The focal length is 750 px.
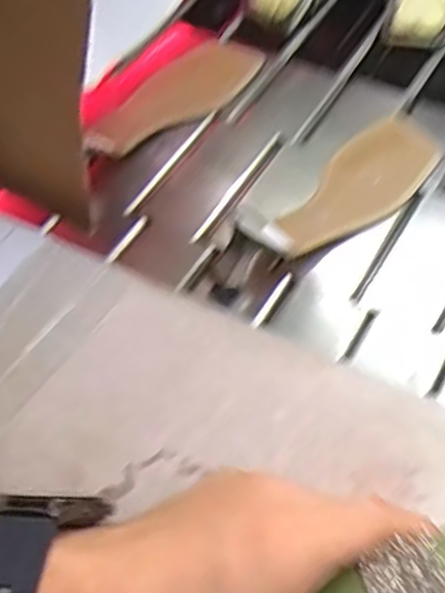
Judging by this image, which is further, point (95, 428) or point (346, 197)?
point (346, 197)

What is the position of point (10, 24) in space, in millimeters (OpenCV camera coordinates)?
(-115, -150, 434)

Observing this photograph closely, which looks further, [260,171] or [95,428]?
[260,171]

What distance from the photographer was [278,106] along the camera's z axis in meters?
0.658

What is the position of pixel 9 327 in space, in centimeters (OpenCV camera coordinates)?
(-13.0, 2.0, 48.1)

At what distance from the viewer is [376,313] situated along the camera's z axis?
52.2cm

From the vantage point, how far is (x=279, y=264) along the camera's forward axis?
1.823 feet

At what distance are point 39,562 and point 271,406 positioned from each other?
0.178 m

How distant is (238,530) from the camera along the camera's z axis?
27.2cm

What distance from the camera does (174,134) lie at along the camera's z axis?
64.5 cm

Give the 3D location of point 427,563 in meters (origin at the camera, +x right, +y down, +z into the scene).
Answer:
(0.079, 0.104, 0.280)

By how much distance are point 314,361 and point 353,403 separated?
0.115 ft

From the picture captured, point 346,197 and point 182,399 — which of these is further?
point 346,197

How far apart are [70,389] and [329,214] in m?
0.237

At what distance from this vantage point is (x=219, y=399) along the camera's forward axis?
0.434 meters

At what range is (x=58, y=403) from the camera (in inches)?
17.55

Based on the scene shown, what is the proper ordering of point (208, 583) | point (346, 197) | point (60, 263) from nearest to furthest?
point (208, 583) < point (60, 263) < point (346, 197)

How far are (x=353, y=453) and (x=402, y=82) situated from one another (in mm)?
391

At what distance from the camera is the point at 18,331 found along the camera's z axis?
47.8cm

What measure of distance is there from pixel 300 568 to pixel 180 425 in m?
0.169

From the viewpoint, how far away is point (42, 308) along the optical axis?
486 mm

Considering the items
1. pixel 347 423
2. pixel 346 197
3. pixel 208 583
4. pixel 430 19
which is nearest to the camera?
pixel 208 583
